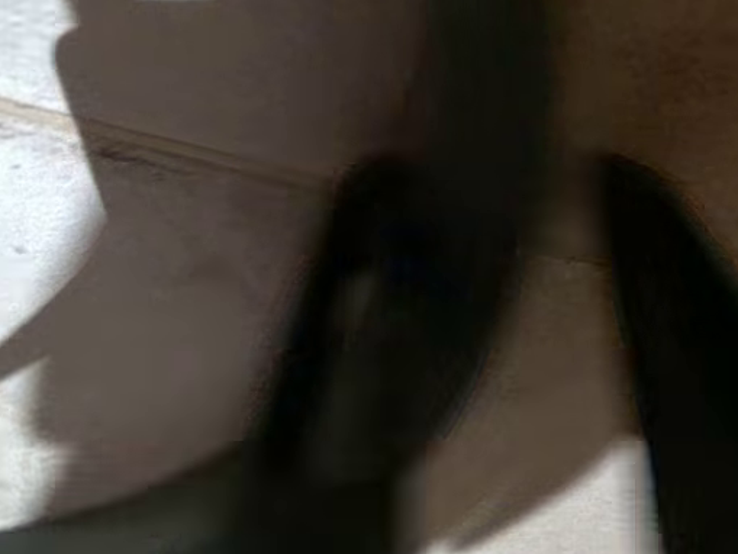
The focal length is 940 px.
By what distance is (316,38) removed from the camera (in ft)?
0.336

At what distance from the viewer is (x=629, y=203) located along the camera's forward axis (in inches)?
4.27

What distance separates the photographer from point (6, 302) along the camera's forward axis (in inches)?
5.26

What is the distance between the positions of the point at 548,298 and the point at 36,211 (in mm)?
70

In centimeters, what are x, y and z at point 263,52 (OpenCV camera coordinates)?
(-1.2, -2.5, 10.4)

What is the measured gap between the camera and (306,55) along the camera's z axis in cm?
10.4

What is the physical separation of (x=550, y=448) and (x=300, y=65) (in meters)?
0.087

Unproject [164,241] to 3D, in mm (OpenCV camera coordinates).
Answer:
(-27, -5, 125)

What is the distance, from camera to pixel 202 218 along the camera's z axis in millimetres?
123

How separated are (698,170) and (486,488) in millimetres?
77

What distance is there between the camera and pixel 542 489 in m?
0.171

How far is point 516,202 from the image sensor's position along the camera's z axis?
0.112 metres

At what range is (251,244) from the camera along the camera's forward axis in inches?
4.95

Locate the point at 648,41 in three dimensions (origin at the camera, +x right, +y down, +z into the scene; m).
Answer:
(0.032, -0.027, 0.103)

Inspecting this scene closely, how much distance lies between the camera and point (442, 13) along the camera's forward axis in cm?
10.0

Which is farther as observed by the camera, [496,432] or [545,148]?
[496,432]

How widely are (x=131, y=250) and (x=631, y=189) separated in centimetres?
6.5

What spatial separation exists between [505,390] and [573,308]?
22 mm
